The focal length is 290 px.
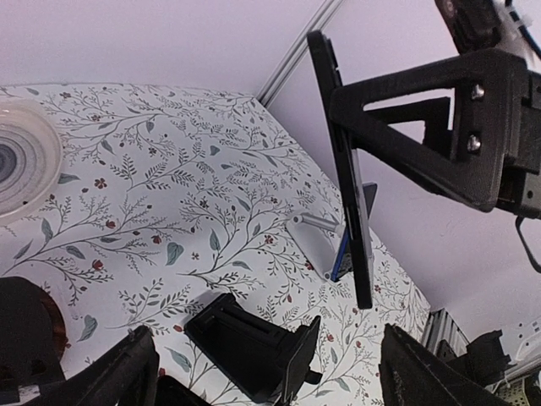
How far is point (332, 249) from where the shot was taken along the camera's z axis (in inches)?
18.86

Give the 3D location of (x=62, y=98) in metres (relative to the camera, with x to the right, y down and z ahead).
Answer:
(-0.321, -0.157, 0.354)

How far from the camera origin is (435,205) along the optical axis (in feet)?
1.867

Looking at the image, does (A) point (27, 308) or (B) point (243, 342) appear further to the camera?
(B) point (243, 342)

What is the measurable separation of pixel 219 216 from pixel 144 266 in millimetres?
136

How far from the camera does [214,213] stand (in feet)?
1.273

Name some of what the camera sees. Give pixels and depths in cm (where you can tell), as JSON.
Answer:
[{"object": "phone", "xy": [342, 169], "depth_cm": 12.5}, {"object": "stand", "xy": [254, 347]}]

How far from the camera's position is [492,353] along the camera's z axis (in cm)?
31.5

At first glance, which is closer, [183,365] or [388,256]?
[183,365]

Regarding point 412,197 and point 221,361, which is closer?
point 221,361

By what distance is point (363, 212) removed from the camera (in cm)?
13.3

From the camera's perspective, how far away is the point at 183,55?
0.509 metres

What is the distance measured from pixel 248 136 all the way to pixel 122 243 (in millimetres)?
371

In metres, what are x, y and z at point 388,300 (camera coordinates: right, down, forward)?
(0.223, 0.188, 0.479)

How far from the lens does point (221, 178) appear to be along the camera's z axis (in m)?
0.448

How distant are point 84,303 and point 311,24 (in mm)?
743

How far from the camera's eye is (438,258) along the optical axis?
0.580 meters

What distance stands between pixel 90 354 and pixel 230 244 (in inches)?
8.67
